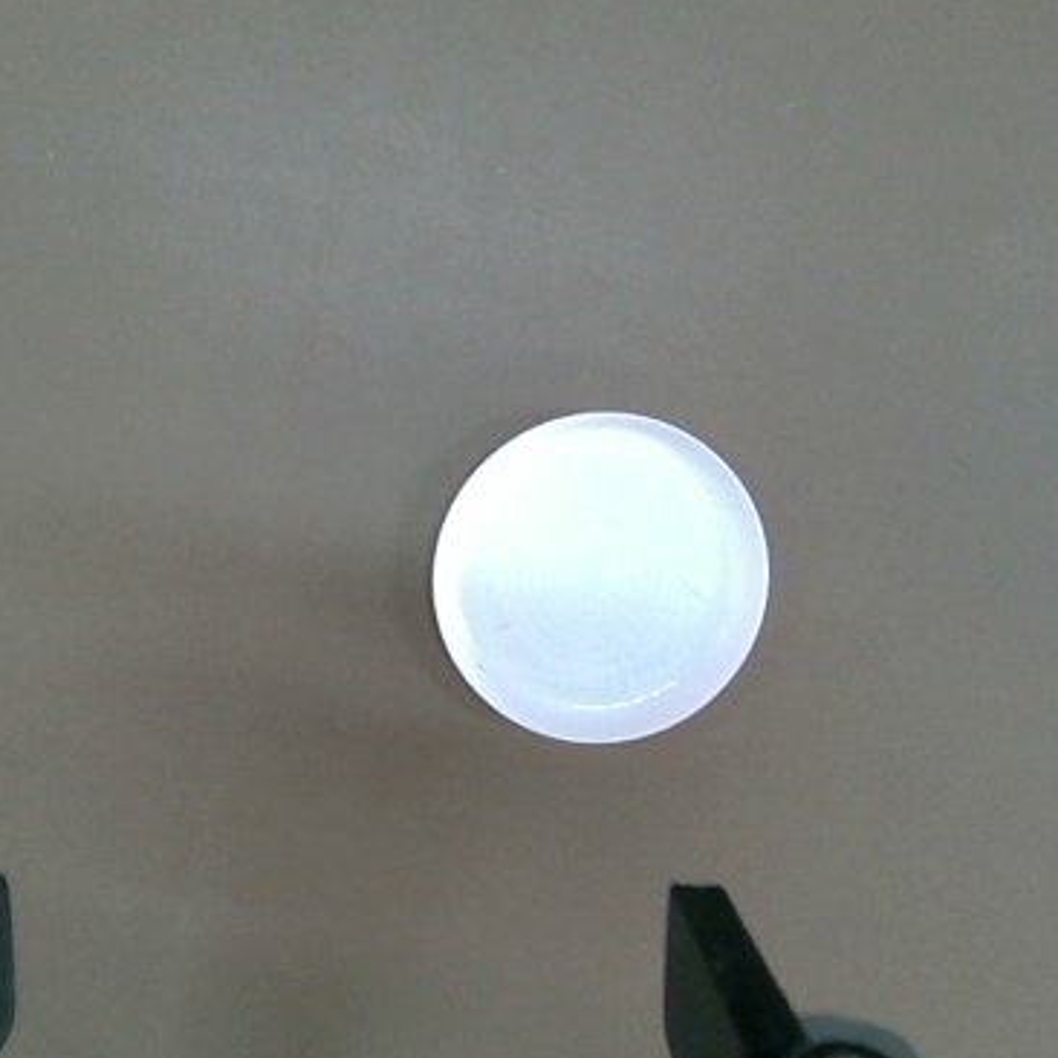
From this photo, how wide is the white plate seen at <599, 550>? 18.2 centimetres.
